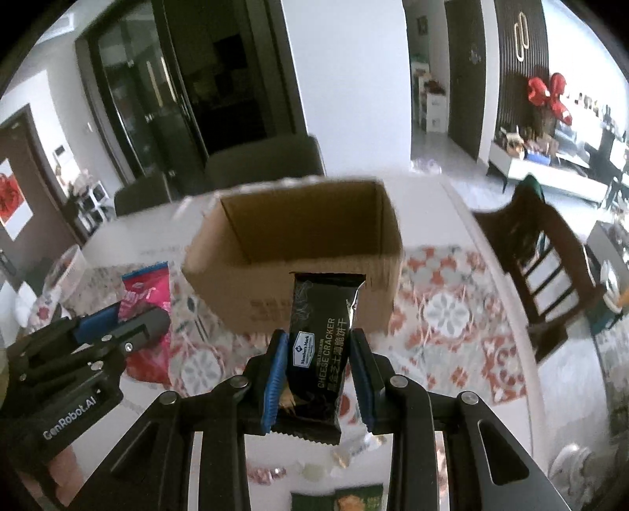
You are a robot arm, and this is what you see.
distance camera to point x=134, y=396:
28 cm
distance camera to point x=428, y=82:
240 cm
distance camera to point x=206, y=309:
38 cm
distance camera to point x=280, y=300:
26 cm
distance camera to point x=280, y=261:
42 cm
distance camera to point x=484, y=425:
5 cm
